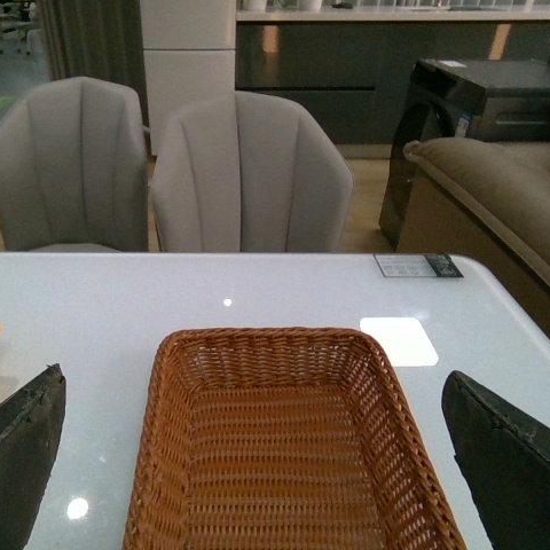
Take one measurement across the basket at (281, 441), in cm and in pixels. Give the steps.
Actual span ≈ 25.0 cm
Opposite edges: (141, 438), (419, 438)
Apparent span = 419 − 141 = 278 px
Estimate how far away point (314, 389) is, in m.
0.533
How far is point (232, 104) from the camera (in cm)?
102.7
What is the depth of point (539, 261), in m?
1.018
